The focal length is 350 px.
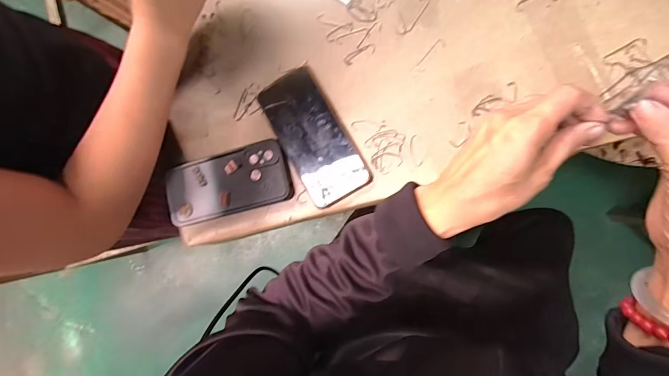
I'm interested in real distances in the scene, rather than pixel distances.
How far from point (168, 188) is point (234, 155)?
103 mm

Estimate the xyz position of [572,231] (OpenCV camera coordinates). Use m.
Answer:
(0.463, 0.084, 0.660)

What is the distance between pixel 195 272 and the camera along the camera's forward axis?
1.349 m

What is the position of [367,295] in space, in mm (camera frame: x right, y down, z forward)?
(27, 90, 288)

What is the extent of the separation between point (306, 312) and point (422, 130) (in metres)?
0.242

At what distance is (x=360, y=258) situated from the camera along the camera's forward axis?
28.6 cm

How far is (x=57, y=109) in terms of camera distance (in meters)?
0.339

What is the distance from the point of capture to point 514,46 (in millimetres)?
382

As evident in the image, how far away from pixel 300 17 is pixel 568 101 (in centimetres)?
33.5

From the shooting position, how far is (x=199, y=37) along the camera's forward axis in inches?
18.74

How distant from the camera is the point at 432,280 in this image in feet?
1.603

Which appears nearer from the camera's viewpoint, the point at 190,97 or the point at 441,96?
the point at 441,96

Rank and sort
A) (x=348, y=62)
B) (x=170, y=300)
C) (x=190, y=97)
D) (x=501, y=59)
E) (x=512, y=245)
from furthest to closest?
(x=170, y=300)
(x=512, y=245)
(x=190, y=97)
(x=348, y=62)
(x=501, y=59)

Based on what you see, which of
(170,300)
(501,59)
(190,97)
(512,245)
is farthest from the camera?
(170,300)

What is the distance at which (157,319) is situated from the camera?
4.534ft

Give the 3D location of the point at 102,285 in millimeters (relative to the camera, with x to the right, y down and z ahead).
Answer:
(-961, 405, 1462)

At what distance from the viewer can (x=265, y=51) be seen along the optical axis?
1.494 feet

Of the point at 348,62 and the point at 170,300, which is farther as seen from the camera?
the point at 170,300

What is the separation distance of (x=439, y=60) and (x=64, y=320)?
1793 mm

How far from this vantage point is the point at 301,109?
0.429m

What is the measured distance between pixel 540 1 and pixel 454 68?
0.112 metres

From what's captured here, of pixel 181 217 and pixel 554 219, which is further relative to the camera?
pixel 554 219

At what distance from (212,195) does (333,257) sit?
23.1 cm
